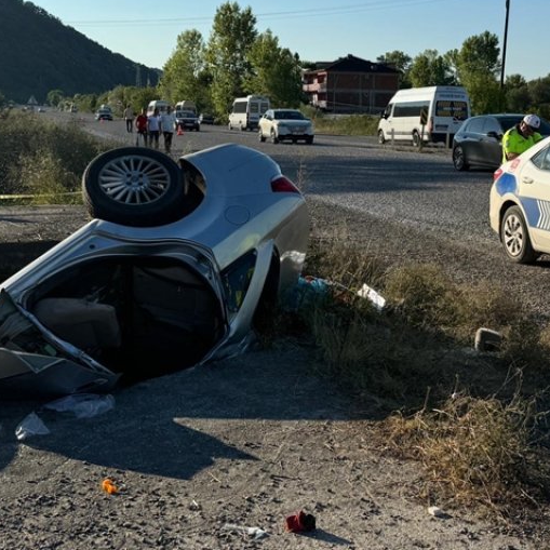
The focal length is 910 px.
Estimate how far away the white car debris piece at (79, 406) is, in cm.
464.8
